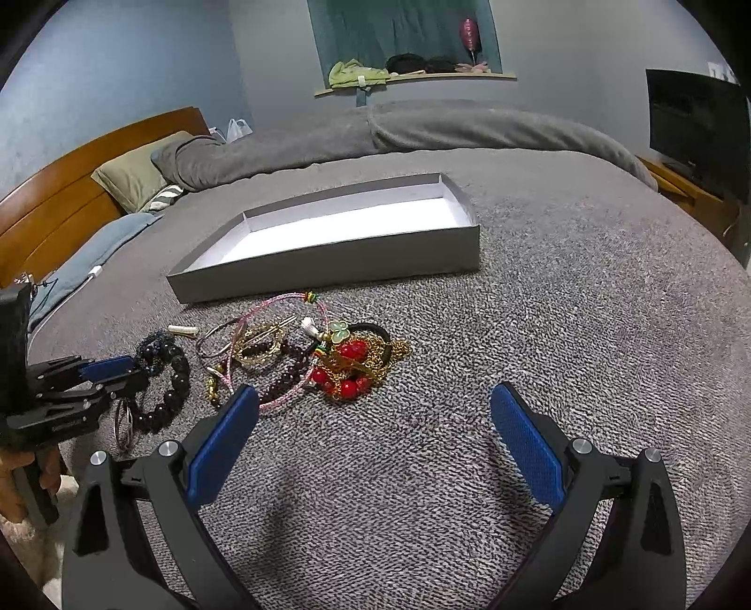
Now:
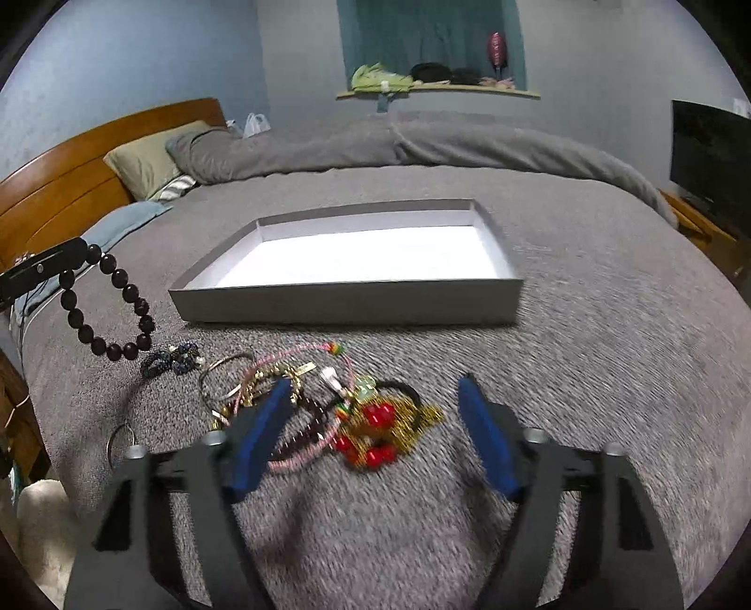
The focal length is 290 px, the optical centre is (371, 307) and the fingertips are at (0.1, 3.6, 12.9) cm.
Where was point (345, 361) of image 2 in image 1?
[321, 311]
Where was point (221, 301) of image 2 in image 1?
[214, 278]
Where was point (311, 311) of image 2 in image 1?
[293, 278]
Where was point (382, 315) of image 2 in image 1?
[355, 273]
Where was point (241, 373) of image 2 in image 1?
[233, 334]
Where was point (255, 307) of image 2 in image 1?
[244, 280]
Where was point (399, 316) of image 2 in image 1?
[370, 272]
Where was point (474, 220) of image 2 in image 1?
[444, 192]
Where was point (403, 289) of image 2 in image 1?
[371, 245]
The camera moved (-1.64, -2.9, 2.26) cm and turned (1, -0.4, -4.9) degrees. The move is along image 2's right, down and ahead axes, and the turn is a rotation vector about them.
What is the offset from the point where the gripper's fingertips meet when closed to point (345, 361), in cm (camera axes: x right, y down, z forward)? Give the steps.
Match in image 1: (321, 311)
Lens distortion: small
With the camera's turn undone = (321, 311) rotated by (-1, 0.4, 4.9) degrees = (323, 312)
Disparity in y = 312 − 361 = -49 px
Pixels from centre = 312 − 307 = 5 px
Depth = (focal length × move down − pixels from centre × move ahead) ÷ disparity = (290 × (-2.9) − 5 × 2.26) ÷ (-49) = (-841 − 11.3) ÷ (-49) = -852.3 ÷ (-49) = 17.4 cm
Right of the camera = (x − centre x) × depth ÷ focal length = (345 − 371) × 17.4 ÷ 290 = -1.6 cm
Down from the camera = (y − centre y) × depth ÷ focal length = (361 − 307) × 17.4 ÷ 290 = 3.2 cm
Offset = (right, down, depth) − fingertips = (-1.6, 3.2, 17.4) − (0.1, 3.6, 12.9) = (-1.7, -0.4, 4.5) cm
Between the fingers? no
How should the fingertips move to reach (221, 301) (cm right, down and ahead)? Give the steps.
Match in image 1: (214, 278)
Lens distortion: too large to triangulate
Depth ≈ 20.9 cm
Right of the camera ≈ -11.9 cm
Down from the camera ≈ -0.6 cm
Offset = (right, down, depth) − fingertips = (-11.9, -0.6, 20.9) − (0.1, 3.6, 12.9) = (-12.0, -4.2, 8.0) cm
Between the fingers? no
